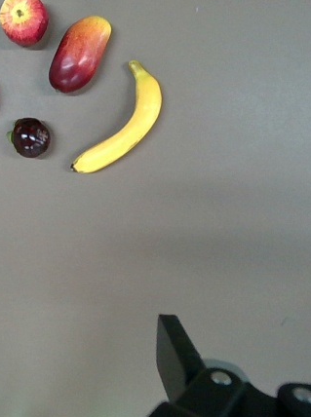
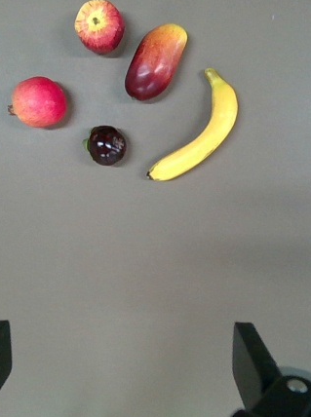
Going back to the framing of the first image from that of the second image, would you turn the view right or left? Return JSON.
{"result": "right"}
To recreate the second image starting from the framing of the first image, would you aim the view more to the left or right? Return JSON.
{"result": "left"}
